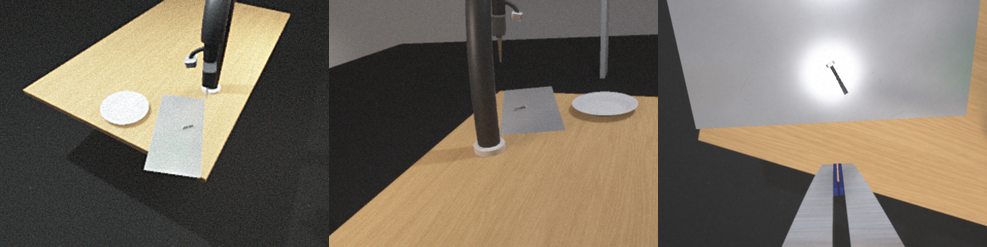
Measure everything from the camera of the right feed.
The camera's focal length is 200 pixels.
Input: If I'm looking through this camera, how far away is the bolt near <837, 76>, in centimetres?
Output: The distance from the camera to the bolt near <837, 76> is 29.3 cm.
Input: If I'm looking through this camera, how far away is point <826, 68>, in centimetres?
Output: The distance from the camera to point <826, 68> is 29.2 cm.
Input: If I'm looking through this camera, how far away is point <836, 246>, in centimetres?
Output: The distance from the camera to point <836, 246> is 112.7 cm.
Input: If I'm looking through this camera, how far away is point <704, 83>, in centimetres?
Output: The distance from the camera to point <704, 83> is 31.0 cm.
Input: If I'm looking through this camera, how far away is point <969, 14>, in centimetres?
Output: The distance from the camera to point <969, 14> is 27.6 cm.
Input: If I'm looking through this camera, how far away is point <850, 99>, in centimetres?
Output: The distance from the camera to point <850, 99> is 30.9 cm.
